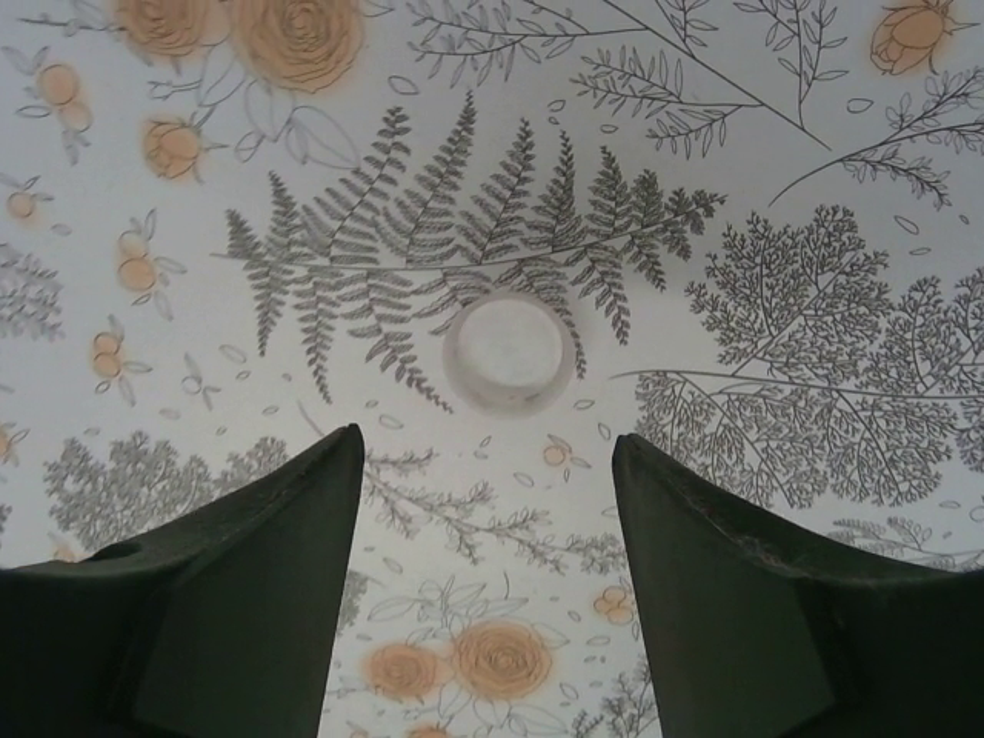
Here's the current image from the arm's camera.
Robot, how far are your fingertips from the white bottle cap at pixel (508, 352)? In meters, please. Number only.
0.059

